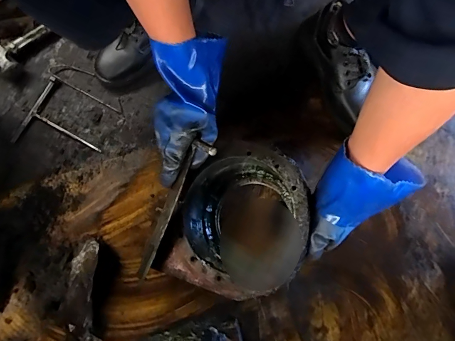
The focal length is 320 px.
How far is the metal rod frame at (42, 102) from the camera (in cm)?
64.6
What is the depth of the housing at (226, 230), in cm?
50.8
